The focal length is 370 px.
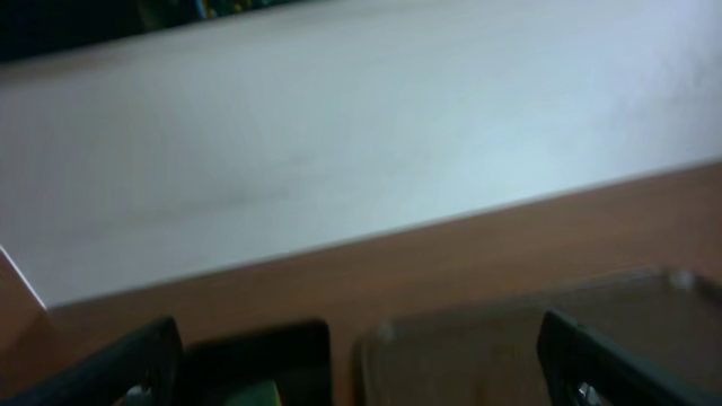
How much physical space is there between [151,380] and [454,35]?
57.7 centimetres

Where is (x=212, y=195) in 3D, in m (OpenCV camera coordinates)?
(-0.250, -0.013, 0.610)

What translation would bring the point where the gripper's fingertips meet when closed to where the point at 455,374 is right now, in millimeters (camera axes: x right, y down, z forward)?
(99, 148, 291)

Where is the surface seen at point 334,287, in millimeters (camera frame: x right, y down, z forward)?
(-43, 127, 561)

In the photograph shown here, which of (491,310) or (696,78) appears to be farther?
(696,78)

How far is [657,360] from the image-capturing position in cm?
35.9

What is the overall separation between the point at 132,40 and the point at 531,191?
69.1 cm

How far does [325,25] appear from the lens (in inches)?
20.52

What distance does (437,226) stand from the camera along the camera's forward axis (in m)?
0.659

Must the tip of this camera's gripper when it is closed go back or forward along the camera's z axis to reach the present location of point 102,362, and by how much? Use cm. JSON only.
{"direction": "back", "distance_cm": 2.7}

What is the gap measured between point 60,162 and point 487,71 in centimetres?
68.2

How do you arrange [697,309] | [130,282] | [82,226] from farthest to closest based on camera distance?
[130,282]
[82,226]
[697,309]

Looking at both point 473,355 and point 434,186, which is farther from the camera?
point 434,186

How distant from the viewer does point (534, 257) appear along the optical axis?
53.4 cm

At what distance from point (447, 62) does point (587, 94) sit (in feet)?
0.824

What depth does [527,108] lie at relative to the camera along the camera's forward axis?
0.606m

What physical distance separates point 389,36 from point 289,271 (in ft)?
1.328

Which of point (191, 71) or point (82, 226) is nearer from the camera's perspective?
point (191, 71)

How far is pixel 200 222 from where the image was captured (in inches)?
24.72

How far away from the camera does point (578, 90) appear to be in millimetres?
601

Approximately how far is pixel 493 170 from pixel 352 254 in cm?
28.9

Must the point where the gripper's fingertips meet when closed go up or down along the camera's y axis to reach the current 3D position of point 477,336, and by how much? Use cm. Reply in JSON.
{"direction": "down", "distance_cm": 12.1}

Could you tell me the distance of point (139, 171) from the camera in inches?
22.86

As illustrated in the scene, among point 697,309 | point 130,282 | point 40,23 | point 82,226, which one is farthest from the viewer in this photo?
point 130,282

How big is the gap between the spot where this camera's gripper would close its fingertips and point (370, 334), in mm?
387

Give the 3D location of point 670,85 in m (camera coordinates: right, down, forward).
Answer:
(0.523, -0.201, 0.615)

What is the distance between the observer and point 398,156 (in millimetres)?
616
